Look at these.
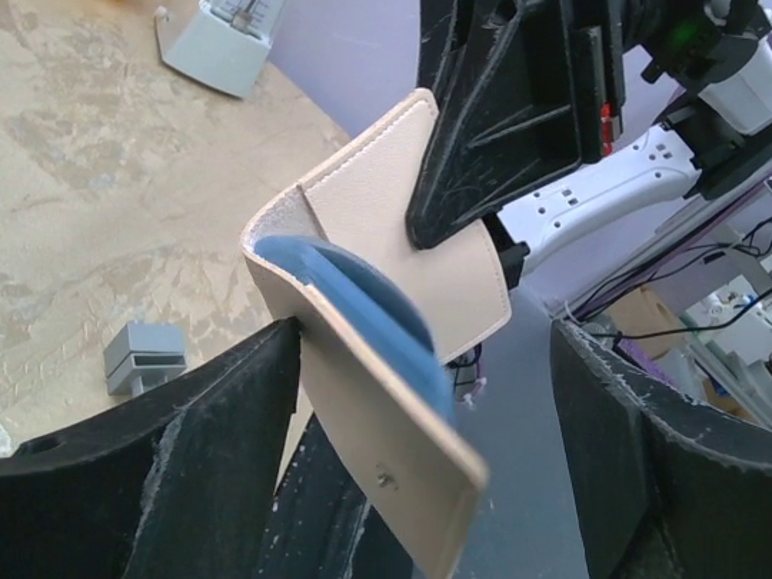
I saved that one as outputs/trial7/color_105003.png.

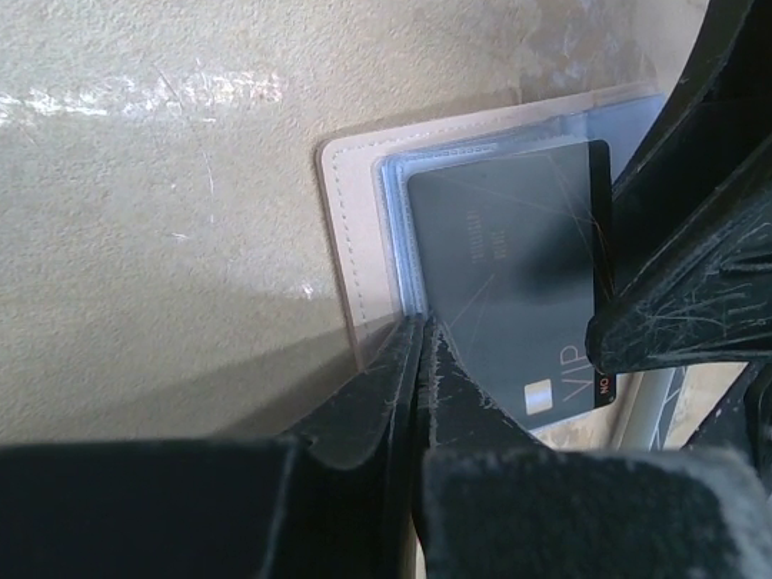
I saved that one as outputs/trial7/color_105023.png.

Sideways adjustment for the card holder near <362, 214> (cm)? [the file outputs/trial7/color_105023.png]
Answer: 1.4 left
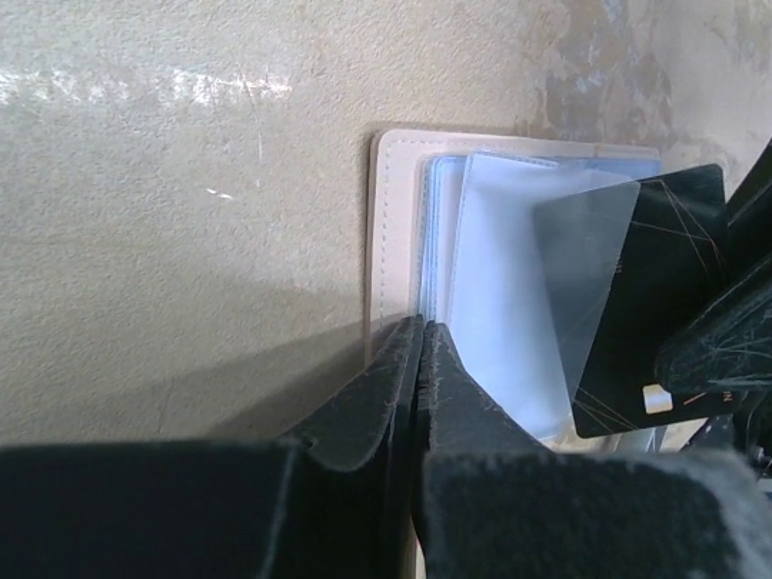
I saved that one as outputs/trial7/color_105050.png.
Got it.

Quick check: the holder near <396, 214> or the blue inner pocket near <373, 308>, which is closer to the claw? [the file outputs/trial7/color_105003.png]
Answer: blue inner pocket
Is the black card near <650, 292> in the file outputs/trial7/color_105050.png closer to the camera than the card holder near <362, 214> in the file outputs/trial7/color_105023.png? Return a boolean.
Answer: false
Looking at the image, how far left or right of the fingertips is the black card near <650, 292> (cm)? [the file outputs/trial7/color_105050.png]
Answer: 6.9 right
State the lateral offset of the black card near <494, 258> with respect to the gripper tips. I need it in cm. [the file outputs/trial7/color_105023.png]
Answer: 1.9 right
